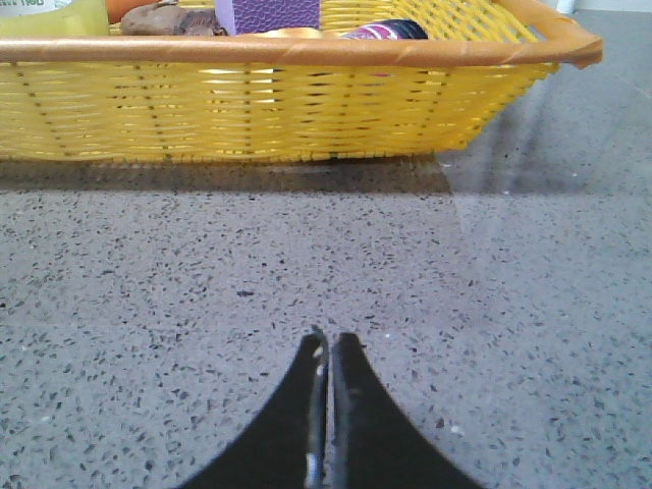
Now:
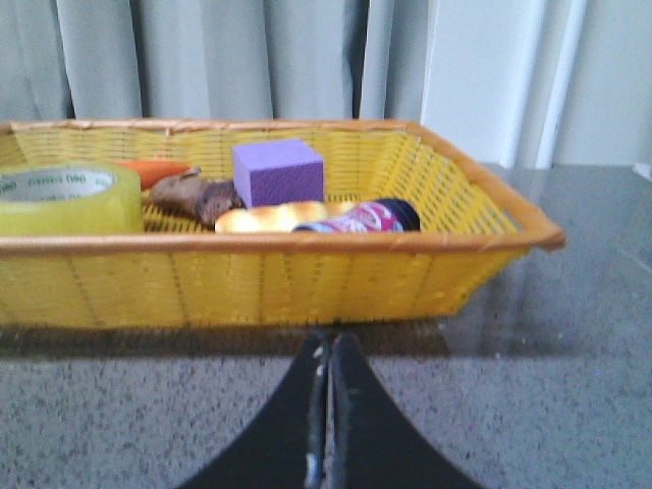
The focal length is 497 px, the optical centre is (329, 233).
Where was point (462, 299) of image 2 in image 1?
[474, 130]
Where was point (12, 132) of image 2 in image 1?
out of view
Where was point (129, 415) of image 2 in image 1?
[108, 244]
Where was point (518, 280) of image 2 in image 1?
[531, 121]
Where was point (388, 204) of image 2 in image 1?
[395, 26]
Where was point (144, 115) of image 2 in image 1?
out of view
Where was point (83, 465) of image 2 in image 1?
[58, 289]
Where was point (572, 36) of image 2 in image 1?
out of view
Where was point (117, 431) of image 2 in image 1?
[95, 259]
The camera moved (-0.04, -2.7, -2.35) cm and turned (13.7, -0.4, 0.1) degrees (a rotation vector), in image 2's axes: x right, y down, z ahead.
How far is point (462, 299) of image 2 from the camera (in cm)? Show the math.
In image 1: (474, 130)
Lens distortion: small
Corrected for the turn = (474, 130) rotated by (-13.7, 0.4, -0.1) degrees = (475, 250)
Parallax in y = 250 - 299 = -49 px
Pixels from centre = 250 - 233 = 17 px
Depth = (focal length * move down - pixels from centre * move ahead) / parallax = (497 * (-2.7) - 17 * (-2.35)) / (-49) = (-1341.9 - (-39.95)) / (-49) = -1301.95 / (-49) = 26.6 cm
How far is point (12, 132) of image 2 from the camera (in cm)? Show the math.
In image 1: out of view, so can't triangulate
Estimated depth ≈ 46.2 cm
